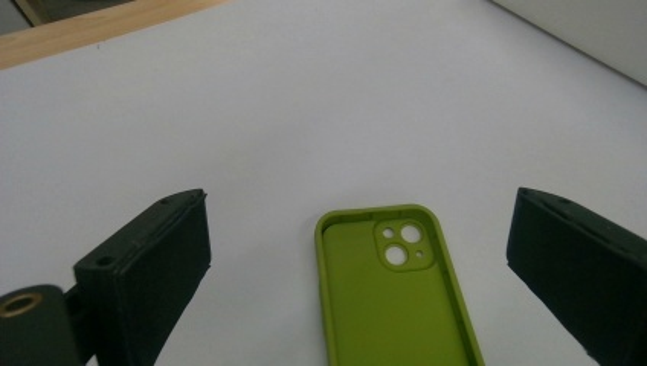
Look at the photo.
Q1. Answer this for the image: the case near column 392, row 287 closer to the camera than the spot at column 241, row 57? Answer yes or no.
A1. yes

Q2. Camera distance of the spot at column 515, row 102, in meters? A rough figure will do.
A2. 0.28 meters

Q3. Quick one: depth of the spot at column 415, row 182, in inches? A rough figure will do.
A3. 9 inches

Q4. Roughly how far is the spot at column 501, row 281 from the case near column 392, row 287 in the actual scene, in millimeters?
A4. 66 millimeters

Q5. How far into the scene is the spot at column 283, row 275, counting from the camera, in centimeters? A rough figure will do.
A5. 19 centimeters

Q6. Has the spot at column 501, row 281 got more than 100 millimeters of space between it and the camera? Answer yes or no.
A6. yes

